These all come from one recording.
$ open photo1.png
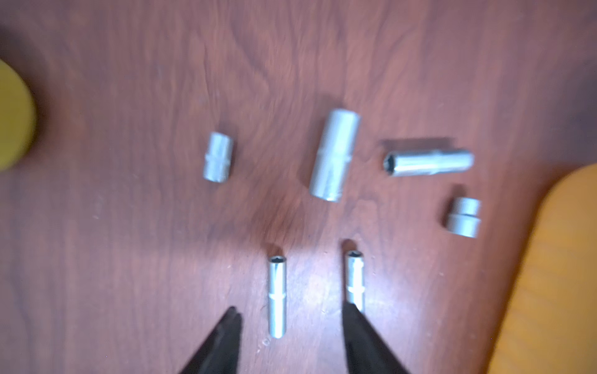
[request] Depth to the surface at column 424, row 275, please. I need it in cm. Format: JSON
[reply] {"estimate_cm": 14.9}
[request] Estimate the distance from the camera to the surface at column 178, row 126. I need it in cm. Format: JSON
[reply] {"estimate_cm": 12.3}
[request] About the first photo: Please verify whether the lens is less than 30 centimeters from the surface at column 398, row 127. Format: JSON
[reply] {"estimate": true}
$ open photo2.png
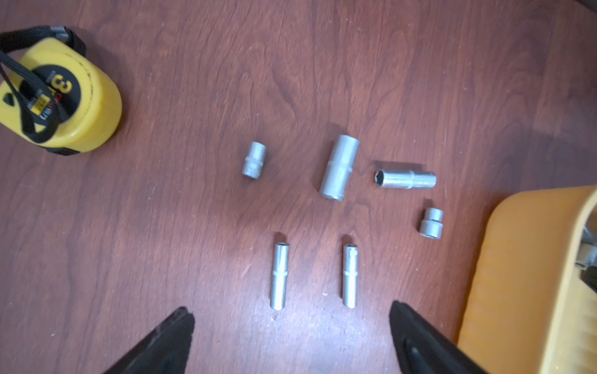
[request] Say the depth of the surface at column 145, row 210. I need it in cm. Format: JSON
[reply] {"estimate_cm": 15.4}
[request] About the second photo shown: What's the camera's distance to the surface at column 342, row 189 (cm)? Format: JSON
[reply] {"estimate_cm": 15.8}
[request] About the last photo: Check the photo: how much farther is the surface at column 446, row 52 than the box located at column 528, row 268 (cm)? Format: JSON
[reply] {"estimate_cm": 3.9}
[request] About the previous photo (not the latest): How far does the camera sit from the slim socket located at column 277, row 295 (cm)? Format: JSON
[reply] {"estimate_cm": 13.2}
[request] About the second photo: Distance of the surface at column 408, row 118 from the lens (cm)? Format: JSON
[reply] {"estimate_cm": 18.5}
